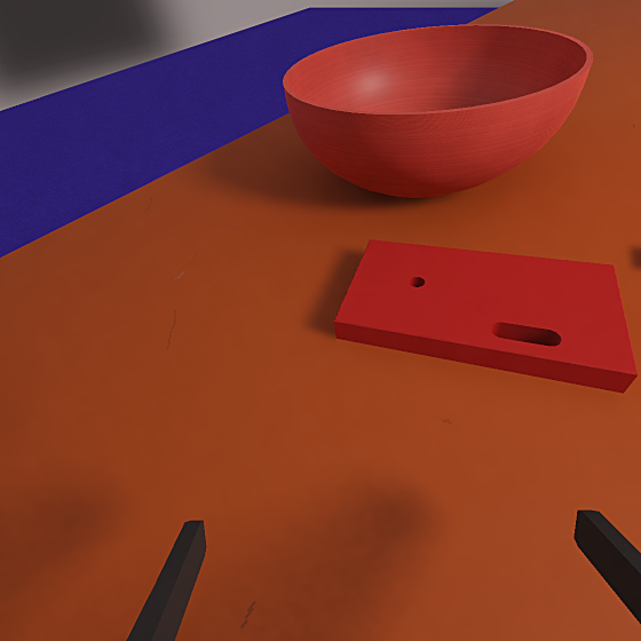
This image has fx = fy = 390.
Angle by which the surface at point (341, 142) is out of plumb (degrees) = 8
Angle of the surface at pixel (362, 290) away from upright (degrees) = 90
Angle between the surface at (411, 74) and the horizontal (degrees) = 66
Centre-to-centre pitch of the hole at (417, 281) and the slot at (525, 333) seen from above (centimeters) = 4.9
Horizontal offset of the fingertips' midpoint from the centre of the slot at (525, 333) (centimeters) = 9.4
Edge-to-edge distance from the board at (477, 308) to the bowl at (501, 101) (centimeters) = 3.5
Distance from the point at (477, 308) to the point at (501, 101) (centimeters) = 19.9
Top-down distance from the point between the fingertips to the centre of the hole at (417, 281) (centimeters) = 11.0
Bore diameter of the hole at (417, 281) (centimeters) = 0.7
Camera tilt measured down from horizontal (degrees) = 46
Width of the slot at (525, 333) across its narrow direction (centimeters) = 0.9
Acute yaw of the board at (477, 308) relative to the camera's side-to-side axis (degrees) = 20
